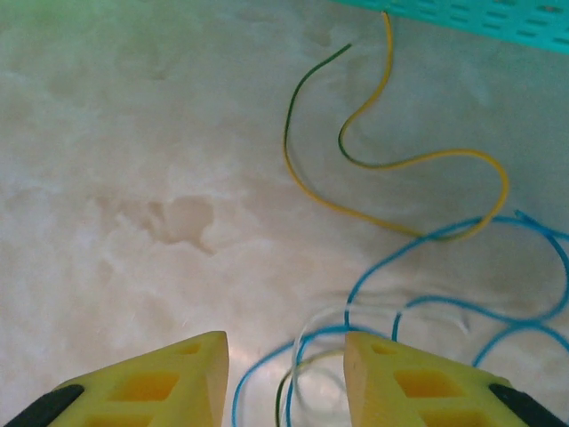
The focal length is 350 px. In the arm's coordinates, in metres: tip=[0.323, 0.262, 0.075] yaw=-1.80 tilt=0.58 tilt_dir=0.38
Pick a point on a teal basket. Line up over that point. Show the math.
Teal basket: pixel (532, 22)
Spot straight below the gripper: (336, 299)
Offset right in the picture ≈ 0.064 m
Offset up in the picture ≈ 0.092 m
Picture right, in the arm's axes = (cos(yaw), sin(yaw)) = (cos(-1.80), sin(-1.80)) = (-0.227, -0.974)
Picture up, in the arm's axes = (-sin(yaw), cos(yaw)) = (0.974, -0.227)
Move = offset right × picture right + offset up × picture up = 0.064 × (-0.227, -0.974) + 0.092 × (0.974, -0.227) = (0.075, -0.083) m
Goal = tip + move = (0.323, 0.262) + (0.075, -0.083) = (0.398, 0.179) m
Distance to move = √(0.075² + (-0.083)²) = 0.112 m
Lined up already (within 0.02 m)? 0.112 ≥ 0.02, so no
